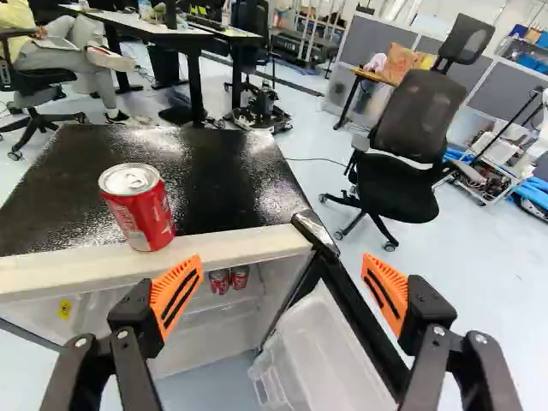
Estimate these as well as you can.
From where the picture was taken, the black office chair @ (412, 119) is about 1.17m away.
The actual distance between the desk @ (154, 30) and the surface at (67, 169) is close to 1.54m.
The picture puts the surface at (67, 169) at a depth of 0.33m.
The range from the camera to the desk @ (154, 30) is 1.28m.
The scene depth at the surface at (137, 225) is 0.23m.
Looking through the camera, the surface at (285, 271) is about 0.46m away.
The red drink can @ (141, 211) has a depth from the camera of 0.22m.
